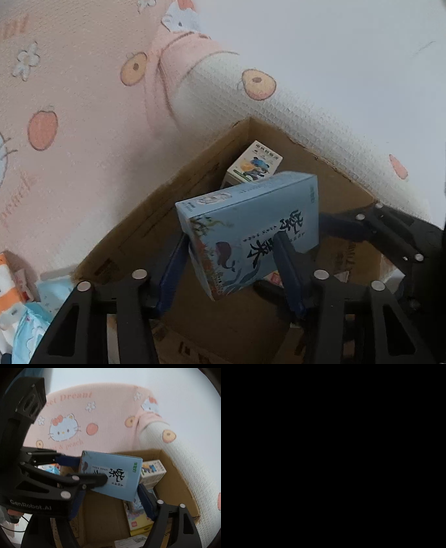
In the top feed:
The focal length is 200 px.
**Straight-line distance, pixel [71, 137] to pixel [234, 55]?
(a) 16 centimetres
(b) 23 centimetres
(c) 33 centimetres**
c

**Does pixel [172, 167] fall at a range of less than 20 centimetres from the camera?
(a) Yes
(b) No**
b

**Which has the larger depth value, pixel [234, 55] or pixel [197, 208]?
(a) pixel [197, 208]
(b) pixel [234, 55]**
b

**Give me the depth of pixel [89, 80].
(a) 54 centimetres
(b) 14 centimetres
(c) 27 centimetres**
c

**Okay, pixel [192, 36] versus pixel [293, 95]: which one's closer to the camera?
(a) pixel [192, 36]
(b) pixel [293, 95]**
b

